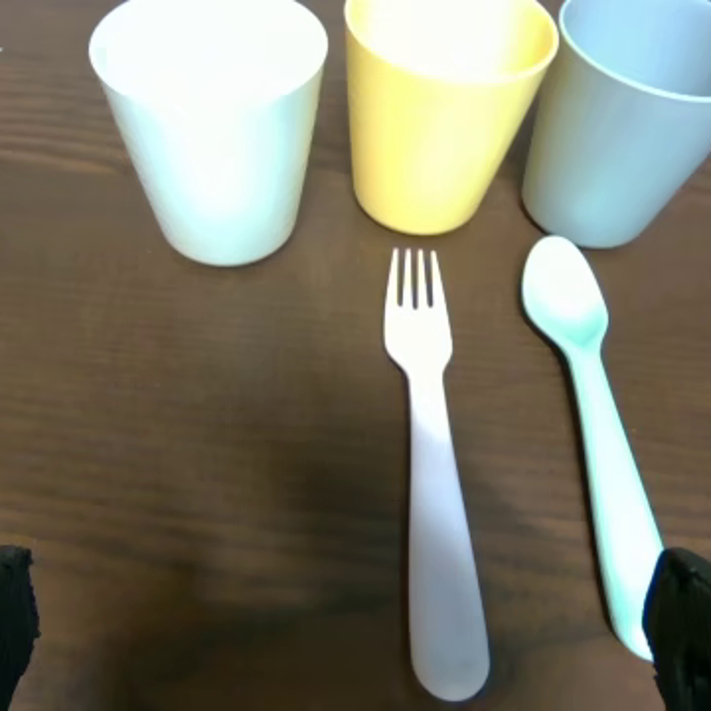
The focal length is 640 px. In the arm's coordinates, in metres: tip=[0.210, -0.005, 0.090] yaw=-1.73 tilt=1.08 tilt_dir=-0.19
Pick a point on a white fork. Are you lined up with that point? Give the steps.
White fork: pixel (443, 593)
Where the gripper would land if lowered straight down: (304, 691)
Offset right in the picture ≈ 0.040 m
Offset up in the picture ≈ 0.027 m
Picture right, in the arm's axes = (cos(yaw), sin(yaw)) = (cos(-1.73), sin(-1.73)) = (-0.159, -0.987)
Picture up, in the arm's axes = (-sin(yaw), cos(yaw)) = (0.987, -0.159)
Move = offset right * picture right + offset up * picture up = 0.040 * (-0.159, -0.987) + 0.027 * (0.987, -0.159) = (0.020, -0.044) m
Goal = tip + move = (0.210, -0.005) + (0.020, -0.044) = (0.230, -0.049) m
Length of the move = sqrt(0.020^2 + (-0.044)^2) = 0.048 m
Lined up (within 0.02 m)? 0.048 >= 0.02, so no
